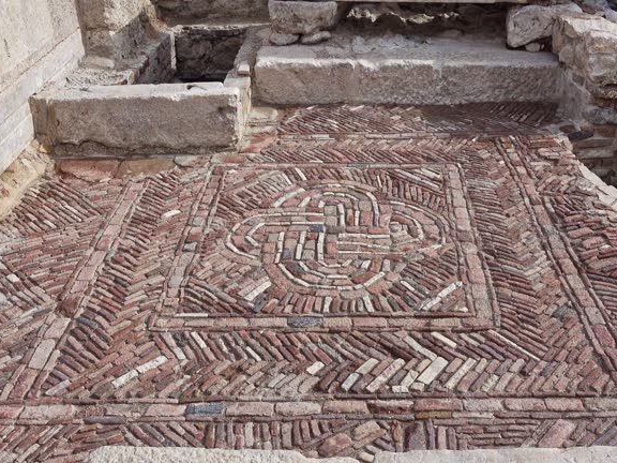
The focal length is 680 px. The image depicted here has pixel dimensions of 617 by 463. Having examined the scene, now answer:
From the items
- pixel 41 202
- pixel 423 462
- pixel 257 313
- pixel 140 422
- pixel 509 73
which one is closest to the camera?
pixel 423 462

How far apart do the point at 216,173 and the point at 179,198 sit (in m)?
0.45

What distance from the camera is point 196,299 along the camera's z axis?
3686 millimetres

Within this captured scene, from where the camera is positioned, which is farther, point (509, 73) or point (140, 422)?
point (509, 73)

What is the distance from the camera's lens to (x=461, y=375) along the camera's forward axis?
122 inches

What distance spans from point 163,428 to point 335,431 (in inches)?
28.8

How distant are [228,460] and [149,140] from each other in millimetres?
3423

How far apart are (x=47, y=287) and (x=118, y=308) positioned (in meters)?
0.48

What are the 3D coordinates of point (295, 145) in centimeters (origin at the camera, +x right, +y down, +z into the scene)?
(-11, -69, 544)

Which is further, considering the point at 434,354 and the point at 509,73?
the point at 509,73

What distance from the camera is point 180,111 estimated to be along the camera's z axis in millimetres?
5188

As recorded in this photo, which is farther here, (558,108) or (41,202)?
(558,108)

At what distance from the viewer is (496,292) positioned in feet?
12.0

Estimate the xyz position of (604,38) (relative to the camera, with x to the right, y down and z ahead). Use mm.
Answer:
(2311, -1509, 5222)

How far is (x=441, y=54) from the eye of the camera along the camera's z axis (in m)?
6.11

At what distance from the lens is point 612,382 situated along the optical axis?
9.97ft

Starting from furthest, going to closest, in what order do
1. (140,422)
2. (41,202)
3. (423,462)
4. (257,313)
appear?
(41,202) > (257,313) > (140,422) > (423,462)

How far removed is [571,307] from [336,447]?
155 centimetres

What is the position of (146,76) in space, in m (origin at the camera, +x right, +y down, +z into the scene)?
(-1.49, -1.42, 6.27)

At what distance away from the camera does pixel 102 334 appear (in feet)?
11.3

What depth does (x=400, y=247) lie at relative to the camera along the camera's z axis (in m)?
4.12

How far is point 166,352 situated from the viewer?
3.31m

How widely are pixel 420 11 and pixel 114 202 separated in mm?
4253
